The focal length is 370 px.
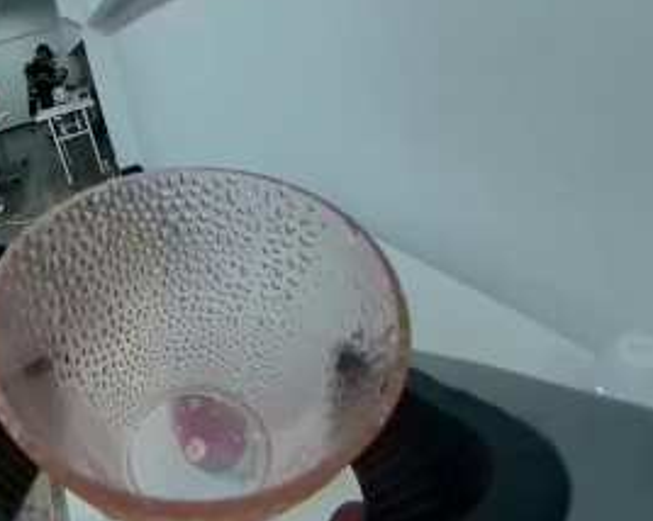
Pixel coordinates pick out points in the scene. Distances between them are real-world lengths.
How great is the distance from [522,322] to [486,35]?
0.385m

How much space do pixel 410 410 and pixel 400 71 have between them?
0.601m

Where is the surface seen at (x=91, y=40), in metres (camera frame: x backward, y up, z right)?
(-2.391, 1.911, -1.983)

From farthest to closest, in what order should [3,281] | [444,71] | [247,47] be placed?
[247,47], [444,71], [3,281]

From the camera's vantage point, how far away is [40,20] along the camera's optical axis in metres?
3.421

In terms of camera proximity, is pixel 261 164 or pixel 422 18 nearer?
pixel 422 18

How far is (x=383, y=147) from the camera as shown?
2.225 ft

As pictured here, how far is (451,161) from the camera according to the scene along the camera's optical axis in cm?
57.9

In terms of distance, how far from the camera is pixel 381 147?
68.3 centimetres

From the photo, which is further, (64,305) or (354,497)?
(354,497)

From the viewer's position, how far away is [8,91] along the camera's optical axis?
139.88 inches

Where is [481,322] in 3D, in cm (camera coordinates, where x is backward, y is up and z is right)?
(-54.9, -9.0, 21.7)

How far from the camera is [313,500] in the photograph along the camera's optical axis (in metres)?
0.367

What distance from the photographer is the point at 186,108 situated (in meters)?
1.460

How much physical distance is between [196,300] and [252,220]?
1.18 inches

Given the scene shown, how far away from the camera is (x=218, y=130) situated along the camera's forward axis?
125.7 cm

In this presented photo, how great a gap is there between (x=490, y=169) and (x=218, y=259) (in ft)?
1.725

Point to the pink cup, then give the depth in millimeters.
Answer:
(193, 344), 108 millimeters
